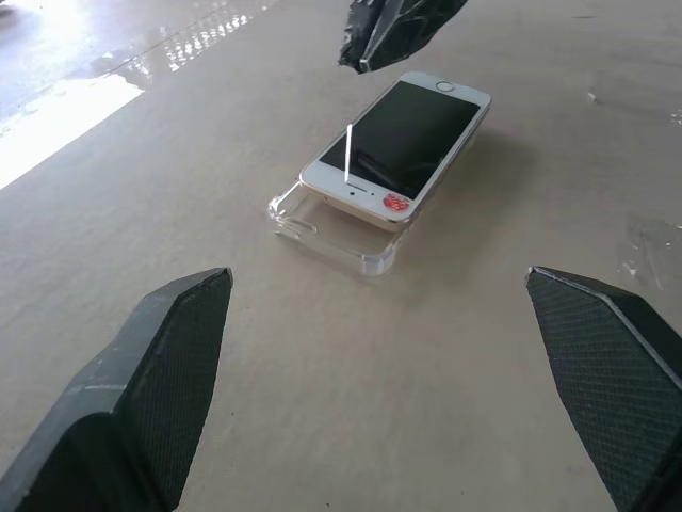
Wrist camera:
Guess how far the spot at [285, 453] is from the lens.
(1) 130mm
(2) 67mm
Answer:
(1) 130mm
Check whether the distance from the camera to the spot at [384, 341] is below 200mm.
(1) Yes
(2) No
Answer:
(1) Yes
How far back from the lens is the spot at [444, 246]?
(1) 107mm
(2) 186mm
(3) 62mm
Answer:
(2) 186mm
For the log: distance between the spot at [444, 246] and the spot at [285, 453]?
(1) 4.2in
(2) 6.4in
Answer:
(1) 4.2in
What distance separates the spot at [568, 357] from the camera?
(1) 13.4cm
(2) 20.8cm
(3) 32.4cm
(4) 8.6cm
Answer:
(4) 8.6cm
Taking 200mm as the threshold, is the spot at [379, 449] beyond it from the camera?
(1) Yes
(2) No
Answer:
(2) No
